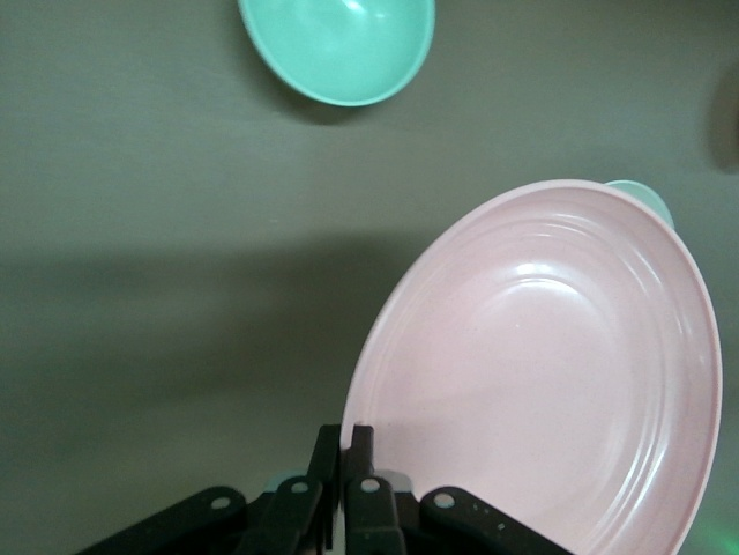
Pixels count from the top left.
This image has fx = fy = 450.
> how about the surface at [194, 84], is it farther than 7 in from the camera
Yes.
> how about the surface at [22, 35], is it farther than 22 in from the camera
No.
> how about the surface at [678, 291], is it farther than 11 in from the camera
No.
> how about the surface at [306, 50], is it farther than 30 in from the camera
No.
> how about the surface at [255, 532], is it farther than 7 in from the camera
No.
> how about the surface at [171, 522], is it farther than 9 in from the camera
No.
